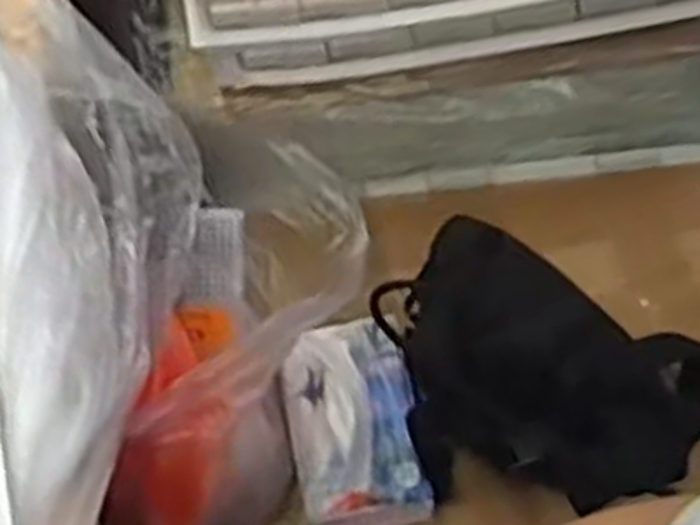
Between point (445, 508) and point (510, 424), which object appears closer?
point (510, 424)

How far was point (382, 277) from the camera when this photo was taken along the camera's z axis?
3.125ft

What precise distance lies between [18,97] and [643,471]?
1.670 feet

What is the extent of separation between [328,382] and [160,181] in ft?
0.91

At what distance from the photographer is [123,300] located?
545 mm

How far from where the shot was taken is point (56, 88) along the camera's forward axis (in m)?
0.59

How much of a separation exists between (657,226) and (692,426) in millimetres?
185

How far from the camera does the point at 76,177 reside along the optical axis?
1.841 feet

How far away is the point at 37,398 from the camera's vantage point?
0.51 m

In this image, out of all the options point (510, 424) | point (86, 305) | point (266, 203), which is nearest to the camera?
point (86, 305)

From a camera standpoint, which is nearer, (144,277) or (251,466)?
(144,277)

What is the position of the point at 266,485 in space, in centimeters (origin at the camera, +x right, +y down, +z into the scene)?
(-6.1, 16.3, 86.0)

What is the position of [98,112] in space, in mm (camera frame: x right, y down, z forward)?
(-122, -73, 595)

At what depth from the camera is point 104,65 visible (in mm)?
600

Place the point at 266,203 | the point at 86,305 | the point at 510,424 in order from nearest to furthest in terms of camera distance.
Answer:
1. the point at 86,305
2. the point at 510,424
3. the point at 266,203

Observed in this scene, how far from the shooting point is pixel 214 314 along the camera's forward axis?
0.84 meters

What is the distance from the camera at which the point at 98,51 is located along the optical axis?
1.974ft

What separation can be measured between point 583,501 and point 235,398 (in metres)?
0.27

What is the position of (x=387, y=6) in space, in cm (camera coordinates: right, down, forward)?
(2.5, -16.5, 77.5)

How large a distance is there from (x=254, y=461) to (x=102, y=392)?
13.64 inches

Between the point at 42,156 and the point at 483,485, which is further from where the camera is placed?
the point at 483,485

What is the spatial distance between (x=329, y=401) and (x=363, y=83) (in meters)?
0.23

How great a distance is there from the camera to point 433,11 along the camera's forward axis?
0.79 metres
